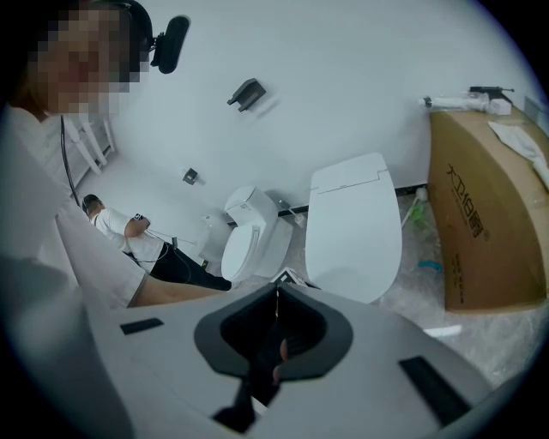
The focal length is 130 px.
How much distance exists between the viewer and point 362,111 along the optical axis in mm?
452

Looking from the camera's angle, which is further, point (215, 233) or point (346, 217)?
point (215, 233)

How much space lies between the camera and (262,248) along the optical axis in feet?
3.266

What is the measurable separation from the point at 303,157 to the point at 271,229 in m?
0.603

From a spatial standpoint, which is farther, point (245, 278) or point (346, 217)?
point (245, 278)

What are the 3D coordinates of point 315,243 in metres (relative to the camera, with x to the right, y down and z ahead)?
(0.161, 0.097, 0.535)

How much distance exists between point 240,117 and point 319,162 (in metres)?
0.585

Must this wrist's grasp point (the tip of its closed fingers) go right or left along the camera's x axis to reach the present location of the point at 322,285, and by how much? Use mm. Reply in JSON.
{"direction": "right", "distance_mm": 170}

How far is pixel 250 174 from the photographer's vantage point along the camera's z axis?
1092 millimetres

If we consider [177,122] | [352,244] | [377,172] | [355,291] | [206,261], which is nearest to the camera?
[355,291]

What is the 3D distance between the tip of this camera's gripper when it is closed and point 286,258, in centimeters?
114.2

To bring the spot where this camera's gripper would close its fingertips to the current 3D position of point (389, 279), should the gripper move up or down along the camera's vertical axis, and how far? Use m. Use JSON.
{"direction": "down", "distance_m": 0.128}

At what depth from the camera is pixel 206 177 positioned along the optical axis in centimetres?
130.9

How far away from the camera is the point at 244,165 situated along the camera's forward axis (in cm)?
101.3

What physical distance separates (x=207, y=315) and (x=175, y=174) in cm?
197.3

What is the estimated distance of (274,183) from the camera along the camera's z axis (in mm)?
1108

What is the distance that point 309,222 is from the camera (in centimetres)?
60.9

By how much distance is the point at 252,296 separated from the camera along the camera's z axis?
8.1 cm

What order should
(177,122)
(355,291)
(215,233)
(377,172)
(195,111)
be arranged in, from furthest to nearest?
(215,233) → (177,122) → (195,111) → (377,172) → (355,291)

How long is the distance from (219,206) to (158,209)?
121.2 cm

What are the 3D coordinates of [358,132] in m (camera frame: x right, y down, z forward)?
(0.438, -0.474, 0.548)

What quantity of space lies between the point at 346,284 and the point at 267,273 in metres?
0.850

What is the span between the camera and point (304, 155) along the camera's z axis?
0.792 m

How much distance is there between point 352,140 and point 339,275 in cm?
70.4

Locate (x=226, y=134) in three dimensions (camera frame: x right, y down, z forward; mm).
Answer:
(-359, -613, 784)

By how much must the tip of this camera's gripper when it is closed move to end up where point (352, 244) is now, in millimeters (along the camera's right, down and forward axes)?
(281, 37, 325)

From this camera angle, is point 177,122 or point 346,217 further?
point 177,122
